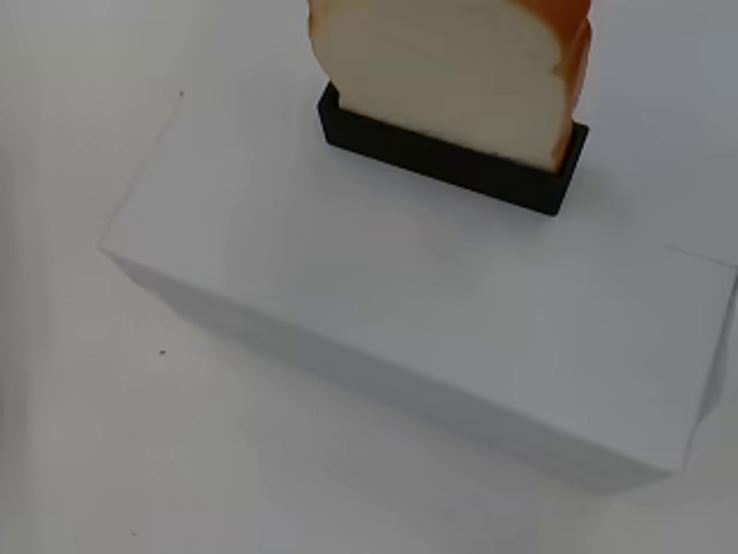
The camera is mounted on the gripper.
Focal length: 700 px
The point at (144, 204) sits 35 cm from the camera.
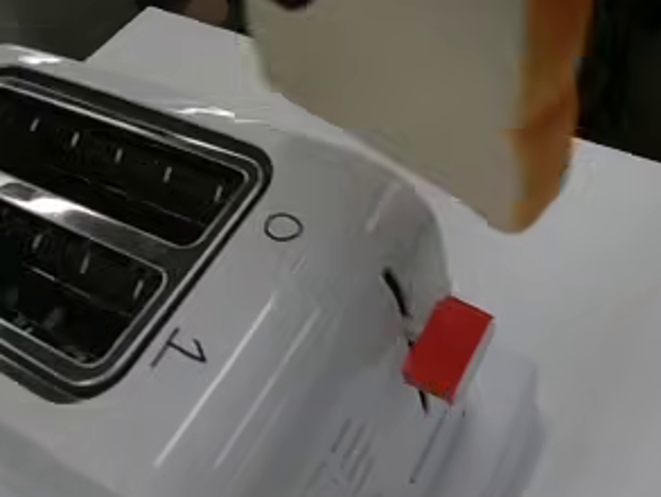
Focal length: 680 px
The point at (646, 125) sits 162 cm from the camera.
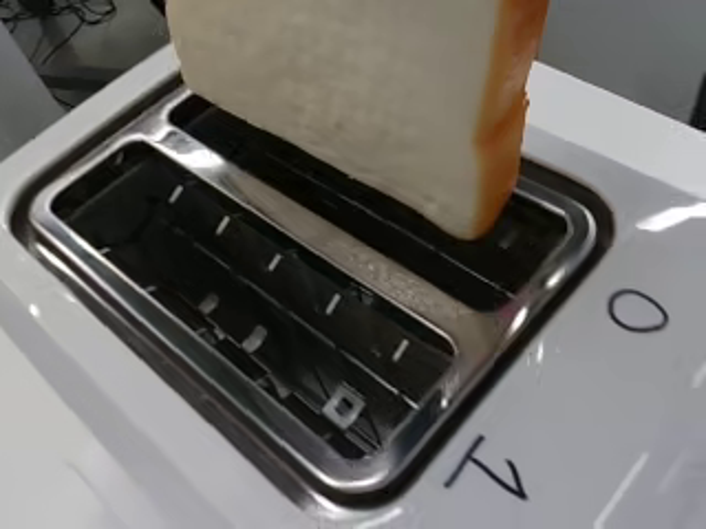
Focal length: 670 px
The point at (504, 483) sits 14 cm from the camera.
